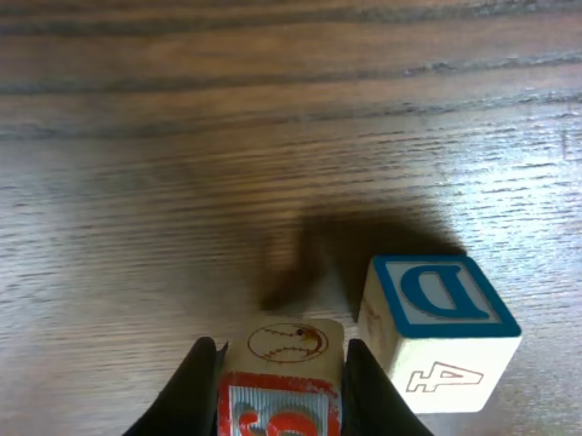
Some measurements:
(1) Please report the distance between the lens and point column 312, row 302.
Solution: Roughly 121 mm.
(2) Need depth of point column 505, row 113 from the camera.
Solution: Roughly 91 mm.
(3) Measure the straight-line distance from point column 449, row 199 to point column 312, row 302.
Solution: Roughly 50 mm.
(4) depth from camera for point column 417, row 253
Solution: Roughly 113 mm.
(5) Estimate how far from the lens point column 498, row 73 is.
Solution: Roughly 86 mm.
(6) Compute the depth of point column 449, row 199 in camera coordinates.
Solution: Roughly 103 mm.
